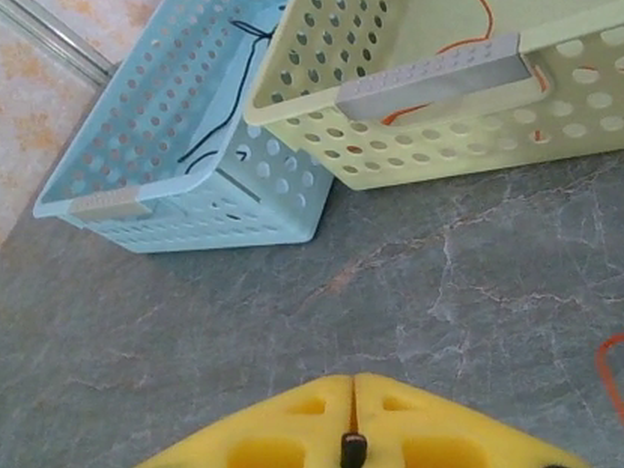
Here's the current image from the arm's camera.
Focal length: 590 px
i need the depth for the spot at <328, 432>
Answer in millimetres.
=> 75 millimetres.
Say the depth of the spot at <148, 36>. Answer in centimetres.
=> 49 centimetres.
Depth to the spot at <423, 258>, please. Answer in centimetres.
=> 28 centimetres.
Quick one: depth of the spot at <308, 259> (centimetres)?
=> 33 centimetres.
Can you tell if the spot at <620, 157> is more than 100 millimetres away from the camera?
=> Yes.
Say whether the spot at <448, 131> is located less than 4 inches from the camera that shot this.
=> No.
